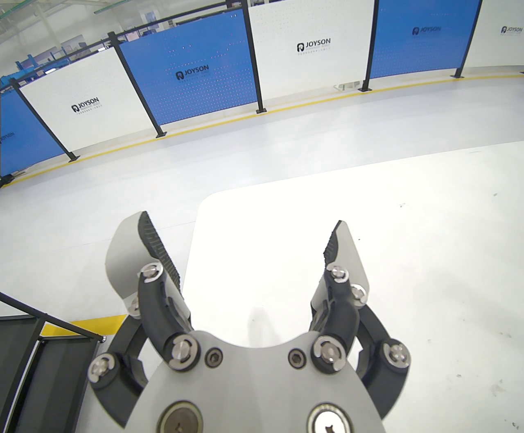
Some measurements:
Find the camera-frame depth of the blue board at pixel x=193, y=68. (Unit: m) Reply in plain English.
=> The depth is 2.08 meters.
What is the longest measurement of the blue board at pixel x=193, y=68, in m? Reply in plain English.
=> It measures roughly 1.28 meters.
